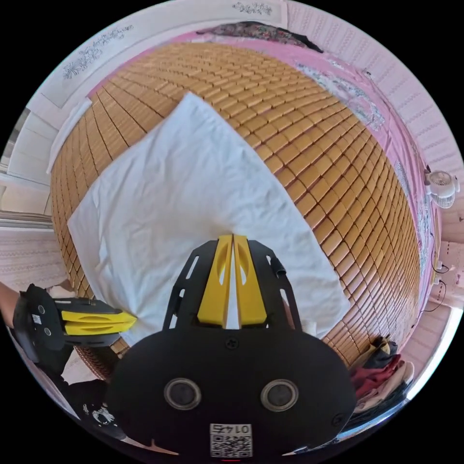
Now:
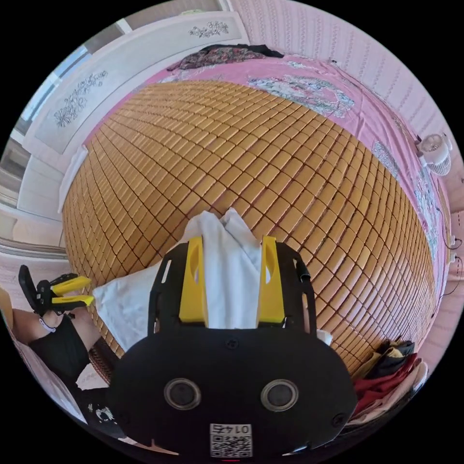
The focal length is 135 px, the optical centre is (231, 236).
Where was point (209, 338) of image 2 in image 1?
on the gripper
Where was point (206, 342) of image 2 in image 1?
on the gripper
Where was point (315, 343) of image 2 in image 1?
on the gripper
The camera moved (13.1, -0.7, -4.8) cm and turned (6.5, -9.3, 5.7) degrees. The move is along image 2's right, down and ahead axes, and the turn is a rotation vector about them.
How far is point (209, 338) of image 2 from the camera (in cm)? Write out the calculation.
In image 1: it moves with the camera, so can't triangulate
Estimated depth ≈ 4.5 cm
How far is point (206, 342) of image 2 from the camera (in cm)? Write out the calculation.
In image 1: it moves with the camera, so can't triangulate
Estimated depth ≈ 4.4 cm
